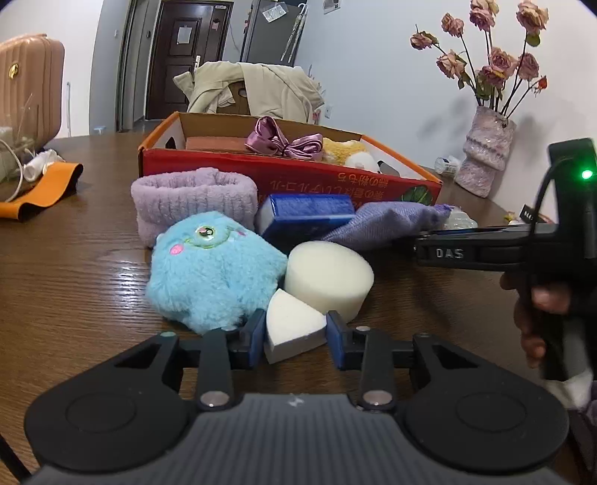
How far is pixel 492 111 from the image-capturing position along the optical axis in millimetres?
515

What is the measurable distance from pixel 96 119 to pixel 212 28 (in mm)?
2533

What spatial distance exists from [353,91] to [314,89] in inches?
22.86

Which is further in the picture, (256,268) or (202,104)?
(202,104)

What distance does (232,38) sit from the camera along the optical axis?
10.866ft

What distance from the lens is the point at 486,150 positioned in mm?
565

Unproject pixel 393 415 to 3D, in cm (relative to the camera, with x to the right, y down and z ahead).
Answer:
(2.3, 3.9, 5.5)

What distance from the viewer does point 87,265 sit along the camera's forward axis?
0.563 ft

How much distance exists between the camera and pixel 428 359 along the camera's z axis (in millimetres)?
75

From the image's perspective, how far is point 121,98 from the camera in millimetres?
2623

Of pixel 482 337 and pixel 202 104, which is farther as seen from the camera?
pixel 202 104

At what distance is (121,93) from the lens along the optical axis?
2.55 m

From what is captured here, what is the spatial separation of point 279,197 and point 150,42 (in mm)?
4706

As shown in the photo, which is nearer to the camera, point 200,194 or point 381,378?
point 381,378

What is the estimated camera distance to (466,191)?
0.64 meters

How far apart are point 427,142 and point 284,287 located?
0.99 metres

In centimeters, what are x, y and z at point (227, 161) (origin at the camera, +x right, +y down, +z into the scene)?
(-5.9, -7.3, 22.0)

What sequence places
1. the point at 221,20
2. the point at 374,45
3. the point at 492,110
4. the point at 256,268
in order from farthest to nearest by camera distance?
the point at 221,20, the point at 374,45, the point at 492,110, the point at 256,268

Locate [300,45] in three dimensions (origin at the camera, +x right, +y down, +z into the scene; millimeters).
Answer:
(29, -2055, 2270)

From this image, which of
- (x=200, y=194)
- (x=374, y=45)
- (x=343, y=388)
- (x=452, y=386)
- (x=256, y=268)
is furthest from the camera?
(x=374, y=45)

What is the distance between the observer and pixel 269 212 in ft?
0.67

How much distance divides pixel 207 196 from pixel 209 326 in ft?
0.31

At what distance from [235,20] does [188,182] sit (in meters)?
4.61
